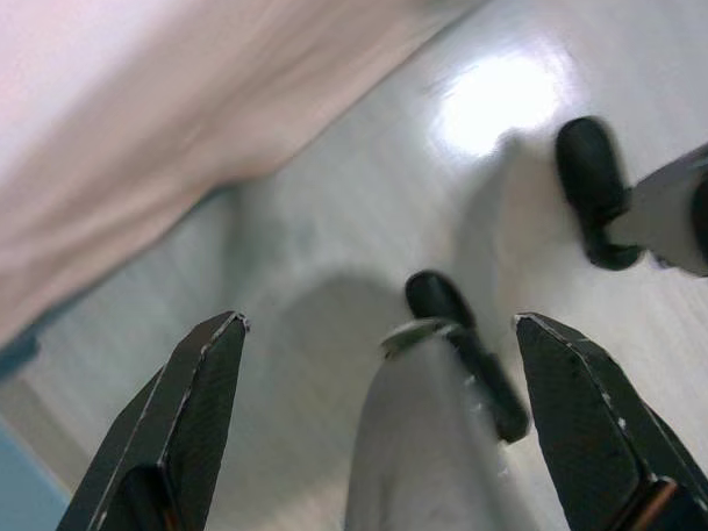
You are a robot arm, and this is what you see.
[request] Find the depth of the spot at pixel x=531, y=274. Reply in plain English.
[reply] As far as I can tell, the spot at pixel x=531, y=274 is 63.7 cm from the camera.
[request] Quick one: depth of the spot at pixel x=441, y=178? Reply in plain English.
[reply] The image puts the spot at pixel x=441, y=178 at a depth of 61.6 cm.
[request] In terms of distance to the camera, which is greater: the spot at pixel x=514, y=100 or the spot at pixel x=284, y=305? Reply in plain English.
[reply] Of the spot at pixel x=514, y=100 and the spot at pixel x=284, y=305, the camera is farther from the spot at pixel x=284, y=305.
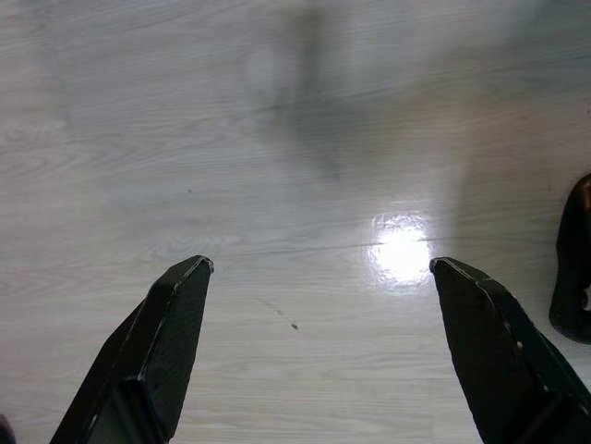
[request] Find the depth of the spot at pixel x=373, y=27. Reply in plain English.
[reply] As far as I can tell, the spot at pixel x=373, y=27 is 39.7 cm from the camera.
[request] Quick one: depth of the spot at pixel x=332, y=67? Reply in plain English.
[reply] The image puts the spot at pixel x=332, y=67 at a depth of 41.3 cm.
[request] In terms of distance to the camera, which is greater: the spot at pixel x=523, y=322 or the spot at pixel x=229, y=226? Reply in plain English.
[reply] Of the spot at pixel x=523, y=322 and the spot at pixel x=229, y=226, the camera is farther from the spot at pixel x=229, y=226.
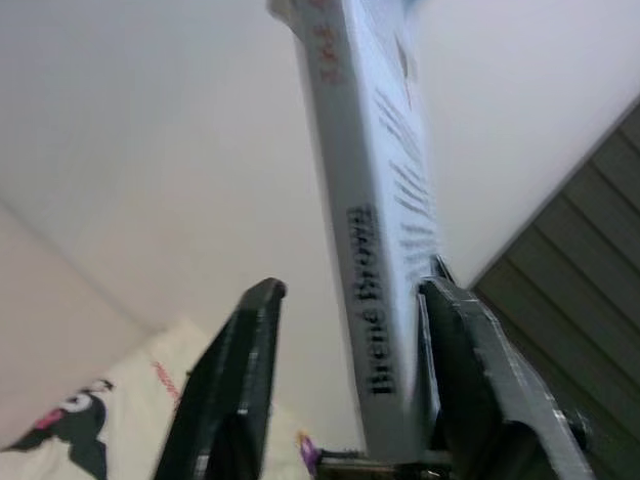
[request] Find the depth of the spot at pixel x=253, y=413. Reply in plain English.
[reply] As far as I can tell, the spot at pixel x=253, y=413 is 7.1 cm from the camera.
[request] Quick one: depth of the spot at pixel x=246, y=403? Reply in plain English.
[reply] The image puts the spot at pixel x=246, y=403 at a depth of 7.0 cm.
[request] In terms of distance to the camera, which is greater: the spot at pixel x=551, y=324 or the spot at pixel x=495, y=343? Reply in plain English.
[reply] Of the spot at pixel x=551, y=324 and the spot at pixel x=495, y=343, the camera is farther from the spot at pixel x=551, y=324.
